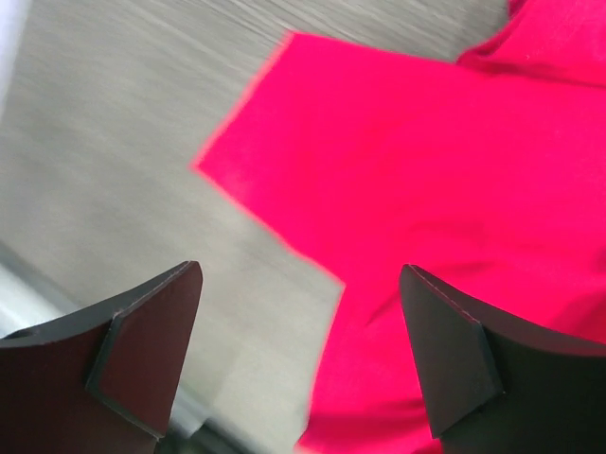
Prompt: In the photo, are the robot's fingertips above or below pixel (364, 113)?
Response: below

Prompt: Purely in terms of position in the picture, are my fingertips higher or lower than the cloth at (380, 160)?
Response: lower

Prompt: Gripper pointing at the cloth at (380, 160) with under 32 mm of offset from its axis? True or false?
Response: false

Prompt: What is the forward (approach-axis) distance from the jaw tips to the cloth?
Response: 82 mm

